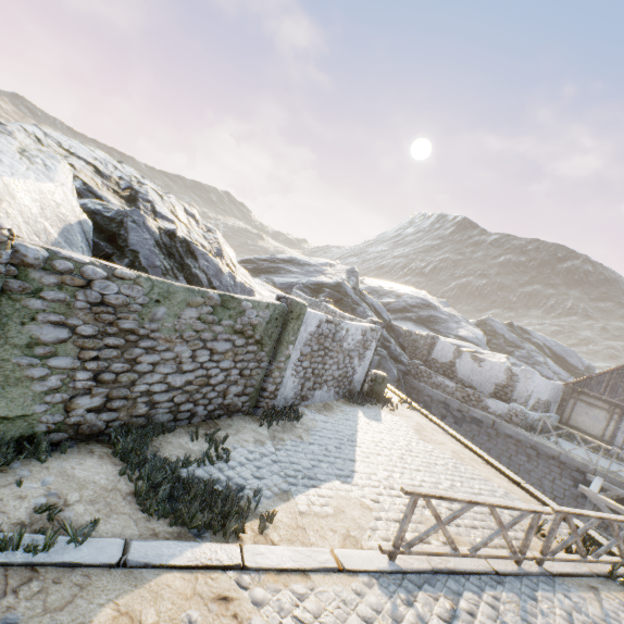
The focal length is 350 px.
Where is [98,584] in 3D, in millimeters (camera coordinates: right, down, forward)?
(-2258, 2887, 3680)

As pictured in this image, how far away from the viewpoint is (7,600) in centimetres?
326

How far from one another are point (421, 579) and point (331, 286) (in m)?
20.7

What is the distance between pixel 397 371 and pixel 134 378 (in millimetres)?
19178

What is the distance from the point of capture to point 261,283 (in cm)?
2419

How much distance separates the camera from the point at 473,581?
18.7 feet

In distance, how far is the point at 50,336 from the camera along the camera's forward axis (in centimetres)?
498

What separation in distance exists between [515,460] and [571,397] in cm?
724

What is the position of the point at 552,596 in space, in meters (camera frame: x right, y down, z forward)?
(4.17, 4.92, 6.01)

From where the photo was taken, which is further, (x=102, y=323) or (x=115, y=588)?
(x=102, y=323)

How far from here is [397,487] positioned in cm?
791

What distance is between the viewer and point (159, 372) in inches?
259

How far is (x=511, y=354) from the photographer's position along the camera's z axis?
3770 centimetres

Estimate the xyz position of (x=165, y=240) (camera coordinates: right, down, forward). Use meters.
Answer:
(-4.03, -1.95, 9.60)

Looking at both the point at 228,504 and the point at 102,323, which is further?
the point at 102,323

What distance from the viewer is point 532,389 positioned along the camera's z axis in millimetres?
20063

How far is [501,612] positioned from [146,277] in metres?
7.62

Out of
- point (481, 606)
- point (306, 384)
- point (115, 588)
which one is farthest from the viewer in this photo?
point (306, 384)

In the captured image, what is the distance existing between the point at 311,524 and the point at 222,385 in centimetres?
357

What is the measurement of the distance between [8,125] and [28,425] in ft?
24.6

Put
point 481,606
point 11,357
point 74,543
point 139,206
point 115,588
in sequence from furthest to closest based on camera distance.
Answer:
point 139,206, point 481,606, point 11,357, point 74,543, point 115,588

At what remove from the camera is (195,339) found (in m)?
7.00

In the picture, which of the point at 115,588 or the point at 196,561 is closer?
the point at 115,588
